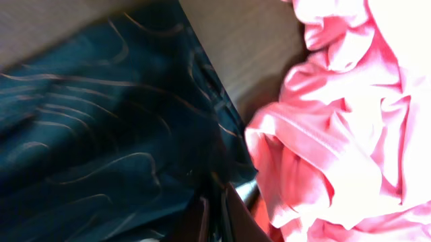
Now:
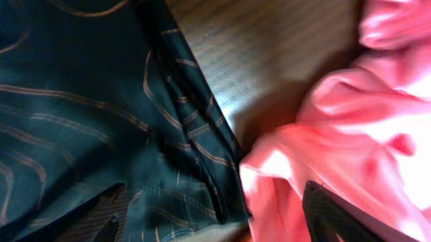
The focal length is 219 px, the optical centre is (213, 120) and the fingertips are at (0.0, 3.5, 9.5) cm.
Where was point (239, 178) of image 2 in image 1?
[244, 143]
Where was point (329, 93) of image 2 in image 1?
[293, 79]
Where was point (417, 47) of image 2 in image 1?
[332, 44]
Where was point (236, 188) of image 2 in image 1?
[243, 152]
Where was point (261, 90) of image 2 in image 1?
[253, 82]
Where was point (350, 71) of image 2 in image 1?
[302, 64]
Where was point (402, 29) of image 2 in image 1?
[322, 37]
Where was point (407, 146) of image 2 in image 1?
[346, 106]
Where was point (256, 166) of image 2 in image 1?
[256, 127]
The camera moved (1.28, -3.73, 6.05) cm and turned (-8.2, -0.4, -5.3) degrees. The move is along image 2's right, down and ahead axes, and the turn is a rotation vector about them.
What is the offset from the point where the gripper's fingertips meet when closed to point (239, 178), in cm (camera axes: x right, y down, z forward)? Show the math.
Same point in image 1: (244, 143)
Lens distortion: small
Corrected for the turn = (244, 143) rotated by (8.2, 0.4, 5.3) degrees = (245, 114)
Disparity in y = 114 − 178 = -64 px
Pixels from centre = 114 − 120 = -6 px
Depth = (focal length × move down − pixels from centre × move ahead) ÷ disparity = (219 × (-3.73) − (-6) × 6.05) ÷ (-64) = (-816.87 − (-36.3)) ÷ (-64) = -780.57 ÷ (-64) = 12.2 cm
Right of the camera = (x − centre x) × depth ÷ focal length = (239 − 213) × 12.2 ÷ 219 = 1.4 cm
Down from the camera = (y − centre y) × depth ÷ focal length = (178 − 120) × 12.2 ÷ 219 = 3.2 cm
From the fingertips = (right, down, depth) − fingertips = (1.4, 3.2, 12.2) − (0.0, 3.5, 9.5) = (1.4, -0.3, 2.7) cm
Between the fingers? no
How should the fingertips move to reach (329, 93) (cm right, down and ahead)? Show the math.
Same point in image 1: (293, 79)
Lens distortion: small
Corrected for the turn = (293, 79) rotated by (8.2, 0.4, 5.3) degrees = (303, 53)
Disparity in y = 53 − 93 = -40 px
Pixels from centre = 53 − 120 = -67 px
Depth = (focal length × move down − pixels from centre × move ahead) ÷ disparity = (219 × (-3.73) − (-67) × 6.05) ÷ (-40) = (-816.87 − (-405.35)) ÷ (-40) = -411.52 ÷ (-40) = 10.3 cm
Right of the camera = (x − centre x) × depth ÷ focal length = (329 − 213) × 10.3 ÷ 219 = 5.5 cm
Down from the camera = (y − centre y) × depth ÷ focal length = (93 − 120) × 10.3 ÷ 219 = -1.3 cm
From the fingertips = (right, down, depth) − fingertips = (5.5, -1.3, 10.3) − (0.0, 3.5, 9.5) = (5.5, -4.8, 0.8) cm
Between the fingers? no
